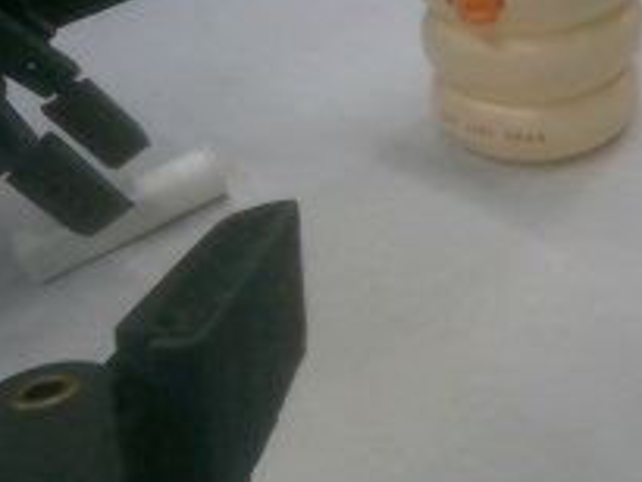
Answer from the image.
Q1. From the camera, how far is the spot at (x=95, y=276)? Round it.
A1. 32 centimeters

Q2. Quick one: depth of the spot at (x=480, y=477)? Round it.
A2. 20 centimeters

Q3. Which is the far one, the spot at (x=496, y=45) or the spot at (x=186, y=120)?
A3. the spot at (x=186, y=120)

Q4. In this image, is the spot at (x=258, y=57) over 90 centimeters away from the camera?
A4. nope

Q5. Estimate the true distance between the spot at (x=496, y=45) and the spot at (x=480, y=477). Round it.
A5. 17 centimeters

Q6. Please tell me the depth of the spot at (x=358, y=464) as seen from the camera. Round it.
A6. 22 centimeters

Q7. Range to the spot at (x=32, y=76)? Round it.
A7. 32 centimeters

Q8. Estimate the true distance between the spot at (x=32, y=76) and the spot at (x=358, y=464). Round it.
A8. 22 centimeters

